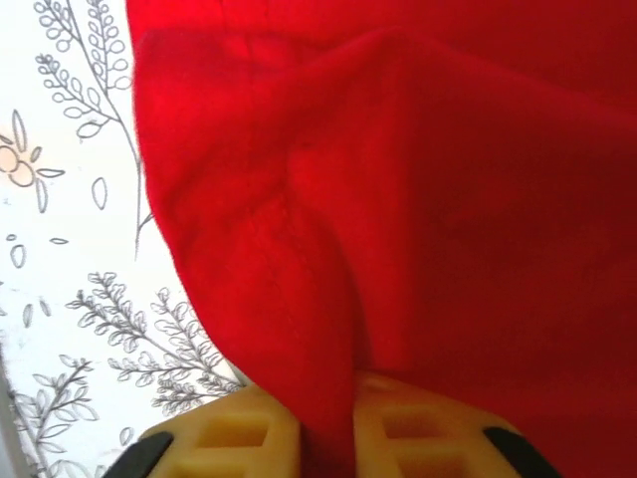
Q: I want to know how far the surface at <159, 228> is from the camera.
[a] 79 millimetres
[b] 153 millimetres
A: [a]
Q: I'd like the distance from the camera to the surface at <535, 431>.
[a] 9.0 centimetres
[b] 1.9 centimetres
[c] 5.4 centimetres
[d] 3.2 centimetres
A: [a]
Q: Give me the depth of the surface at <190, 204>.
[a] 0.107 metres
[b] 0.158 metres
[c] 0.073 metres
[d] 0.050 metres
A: [c]
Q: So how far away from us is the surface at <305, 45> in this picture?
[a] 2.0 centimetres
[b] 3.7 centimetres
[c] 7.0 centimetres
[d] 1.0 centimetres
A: [c]
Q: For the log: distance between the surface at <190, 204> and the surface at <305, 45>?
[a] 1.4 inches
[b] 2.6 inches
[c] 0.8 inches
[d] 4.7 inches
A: [a]
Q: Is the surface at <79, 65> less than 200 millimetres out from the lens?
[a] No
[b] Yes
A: [b]
